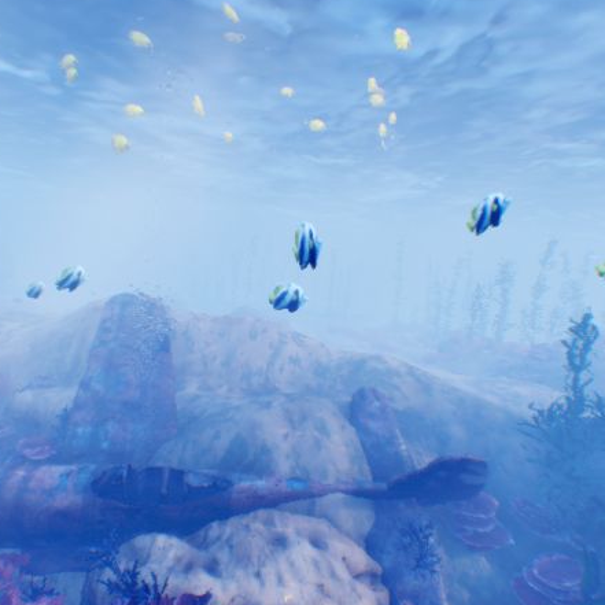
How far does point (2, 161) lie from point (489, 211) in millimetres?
47322

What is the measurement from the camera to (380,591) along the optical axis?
7444 mm

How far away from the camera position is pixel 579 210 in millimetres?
42817

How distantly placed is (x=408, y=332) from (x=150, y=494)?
121 ft

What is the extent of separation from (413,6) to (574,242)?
224 feet

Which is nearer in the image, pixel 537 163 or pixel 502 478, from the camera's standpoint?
pixel 502 478

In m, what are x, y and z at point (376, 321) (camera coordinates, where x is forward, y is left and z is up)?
(50.31, -8.08, -2.22)

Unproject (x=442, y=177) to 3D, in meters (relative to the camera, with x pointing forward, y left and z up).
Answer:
(33.37, -10.07, 9.11)

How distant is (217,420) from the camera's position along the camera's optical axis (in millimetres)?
10122

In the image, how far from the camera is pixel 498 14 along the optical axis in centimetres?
1291

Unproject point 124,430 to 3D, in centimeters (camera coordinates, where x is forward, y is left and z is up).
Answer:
(1015, 431, -307)

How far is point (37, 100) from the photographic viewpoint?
72.6ft

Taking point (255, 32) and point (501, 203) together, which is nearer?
point (501, 203)

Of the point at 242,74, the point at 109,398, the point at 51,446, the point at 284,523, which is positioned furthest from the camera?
the point at 242,74

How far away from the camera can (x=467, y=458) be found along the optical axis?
8.32 metres

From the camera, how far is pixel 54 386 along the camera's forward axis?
12869 millimetres

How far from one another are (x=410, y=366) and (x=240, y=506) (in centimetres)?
738

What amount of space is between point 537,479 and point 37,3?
1942cm

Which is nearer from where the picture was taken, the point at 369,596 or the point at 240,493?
the point at 369,596

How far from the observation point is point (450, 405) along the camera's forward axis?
12.5 m

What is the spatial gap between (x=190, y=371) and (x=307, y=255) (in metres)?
9.68

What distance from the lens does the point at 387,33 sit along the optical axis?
14.1 m

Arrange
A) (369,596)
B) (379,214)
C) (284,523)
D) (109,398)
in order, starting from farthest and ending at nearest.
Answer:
1. (379,214)
2. (109,398)
3. (284,523)
4. (369,596)
